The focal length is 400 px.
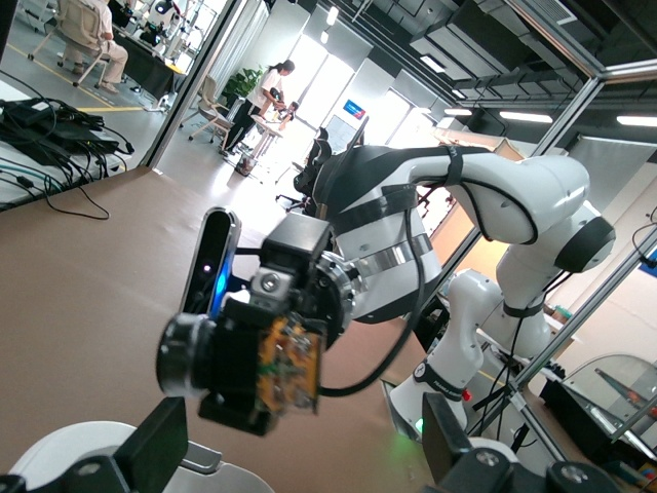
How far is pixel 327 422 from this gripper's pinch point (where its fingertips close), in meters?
0.704

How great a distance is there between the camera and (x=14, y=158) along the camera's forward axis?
0.926 m

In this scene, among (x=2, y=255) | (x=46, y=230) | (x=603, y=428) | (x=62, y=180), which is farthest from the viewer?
(x=603, y=428)

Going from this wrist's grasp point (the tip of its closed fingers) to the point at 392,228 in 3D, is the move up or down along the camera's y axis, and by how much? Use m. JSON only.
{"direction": "up", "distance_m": 0.085}

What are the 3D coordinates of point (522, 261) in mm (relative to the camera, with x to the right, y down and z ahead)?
(351, 19, 730)

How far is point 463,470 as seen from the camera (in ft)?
0.328

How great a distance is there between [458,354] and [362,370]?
0.285 meters

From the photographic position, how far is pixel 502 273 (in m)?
0.798

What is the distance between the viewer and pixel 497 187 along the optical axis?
0.515 meters

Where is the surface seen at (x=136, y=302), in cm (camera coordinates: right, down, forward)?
(-38.0, 10.0, 76.9)

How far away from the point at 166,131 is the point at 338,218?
119.2 cm

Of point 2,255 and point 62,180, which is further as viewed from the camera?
point 62,180

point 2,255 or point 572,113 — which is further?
point 572,113

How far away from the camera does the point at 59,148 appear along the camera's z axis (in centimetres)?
103.2

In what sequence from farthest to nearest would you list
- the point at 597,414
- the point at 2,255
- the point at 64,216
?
1. the point at 597,414
2. the point at 64,216
3. the point at 2,255

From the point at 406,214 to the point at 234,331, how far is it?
10.19 inches

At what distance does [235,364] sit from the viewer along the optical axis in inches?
8.25

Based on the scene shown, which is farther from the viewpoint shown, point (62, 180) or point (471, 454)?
point (62, 180)

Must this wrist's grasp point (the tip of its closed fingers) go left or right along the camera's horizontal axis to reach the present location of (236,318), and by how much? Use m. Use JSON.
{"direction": "left", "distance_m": 0.041}

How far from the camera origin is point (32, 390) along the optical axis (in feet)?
1.664

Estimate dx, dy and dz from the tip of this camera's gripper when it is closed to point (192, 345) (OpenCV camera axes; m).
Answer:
(-0.062, -0.013, 0.042)

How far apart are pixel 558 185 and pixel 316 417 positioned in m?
0.604

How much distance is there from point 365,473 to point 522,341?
43.5cm

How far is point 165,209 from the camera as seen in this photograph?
1223 mm

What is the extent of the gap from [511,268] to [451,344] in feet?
0.919

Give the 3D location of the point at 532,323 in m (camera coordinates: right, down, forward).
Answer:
(0.429, 0.154, 0.846)

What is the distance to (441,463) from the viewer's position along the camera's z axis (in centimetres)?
12.2
